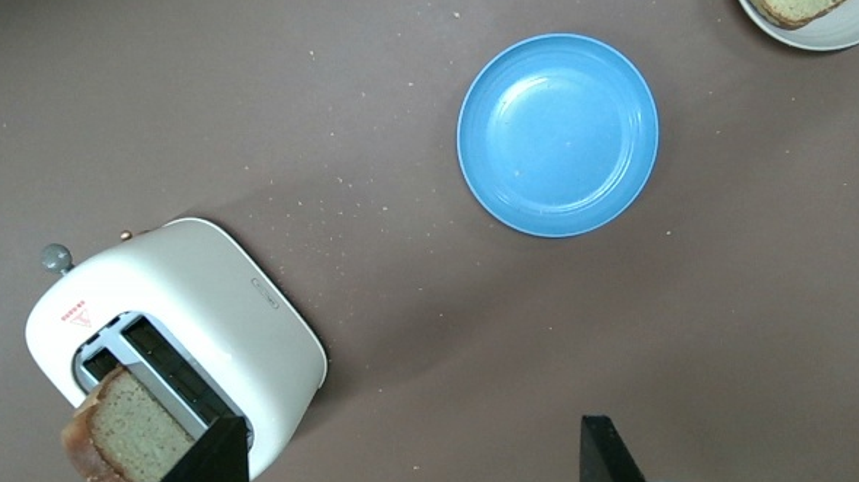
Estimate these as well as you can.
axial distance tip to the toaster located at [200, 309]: 0.28 metres
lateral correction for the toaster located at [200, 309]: left
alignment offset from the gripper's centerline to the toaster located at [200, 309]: left by 0.19 metres and down by 0.04 metres
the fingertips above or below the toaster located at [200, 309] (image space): below
